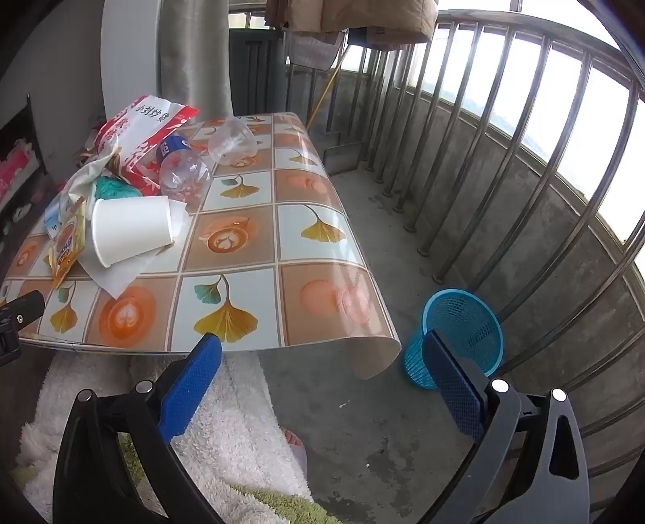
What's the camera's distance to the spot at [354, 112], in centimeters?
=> 150.1 centimeters
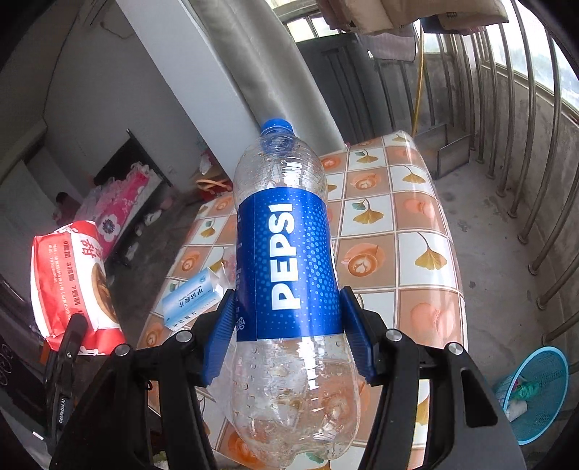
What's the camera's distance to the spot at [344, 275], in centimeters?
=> 32.4 centimeters
